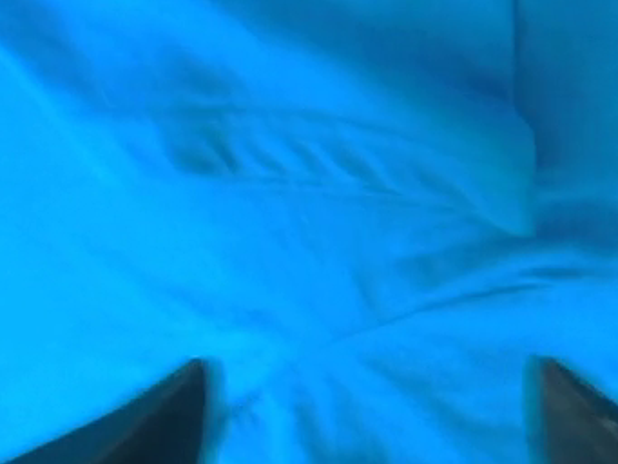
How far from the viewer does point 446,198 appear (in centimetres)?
19.4

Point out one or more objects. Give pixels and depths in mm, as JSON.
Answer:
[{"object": "cloth", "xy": [370, 377], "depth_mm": 231}]

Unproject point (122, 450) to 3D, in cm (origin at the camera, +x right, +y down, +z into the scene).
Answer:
(-2.4, 2.9, 9.5)

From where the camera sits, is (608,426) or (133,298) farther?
(133,298)

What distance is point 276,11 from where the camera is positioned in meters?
0.19

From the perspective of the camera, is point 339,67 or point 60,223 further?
point 60,223

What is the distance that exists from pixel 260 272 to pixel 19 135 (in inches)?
3.68

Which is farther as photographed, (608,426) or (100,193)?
(100,193)

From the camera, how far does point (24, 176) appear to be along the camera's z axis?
25.7 centimetres

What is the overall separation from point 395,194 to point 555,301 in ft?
0.18

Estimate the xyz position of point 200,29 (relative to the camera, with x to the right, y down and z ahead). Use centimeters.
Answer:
(-2.9, -5.5, 20.0)

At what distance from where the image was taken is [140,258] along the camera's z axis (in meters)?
0.25

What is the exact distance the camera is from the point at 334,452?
0.25 meters

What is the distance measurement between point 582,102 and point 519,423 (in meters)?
0.10

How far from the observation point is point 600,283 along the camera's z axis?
0.18 meters

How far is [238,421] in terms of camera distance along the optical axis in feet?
0.86

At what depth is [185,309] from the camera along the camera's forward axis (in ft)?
0.83

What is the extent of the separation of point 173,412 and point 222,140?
0.12 m
